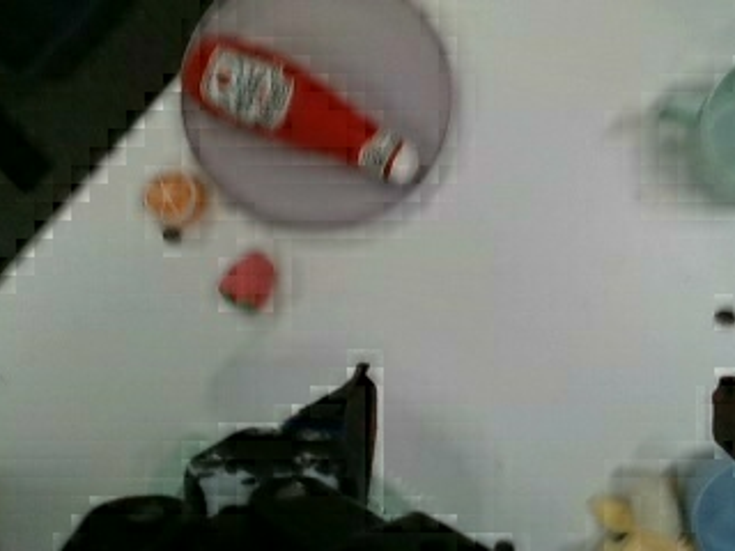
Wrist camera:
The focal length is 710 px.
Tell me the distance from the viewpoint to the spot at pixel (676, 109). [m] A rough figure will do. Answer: Around 0.64 meters.
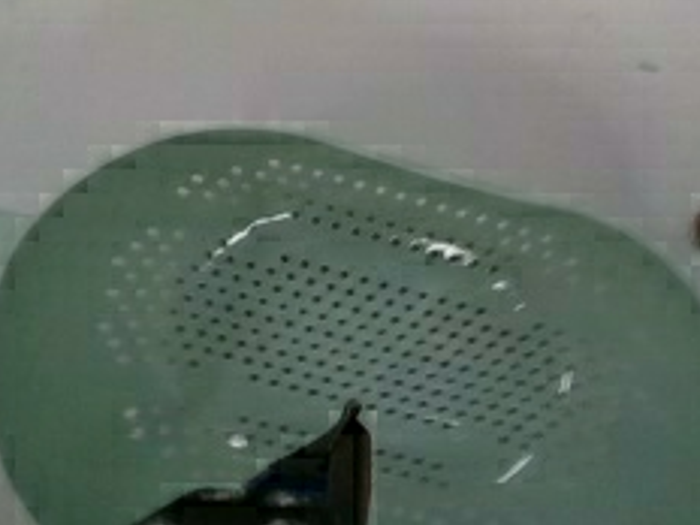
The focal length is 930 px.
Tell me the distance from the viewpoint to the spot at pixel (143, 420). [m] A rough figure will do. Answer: Around 0.34 meters.
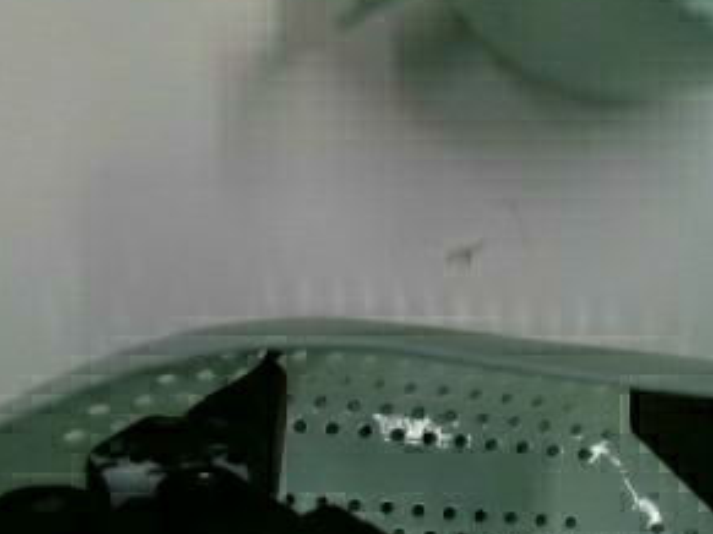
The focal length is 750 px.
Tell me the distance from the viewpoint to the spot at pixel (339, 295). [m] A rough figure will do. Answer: Around 0.22 meters.
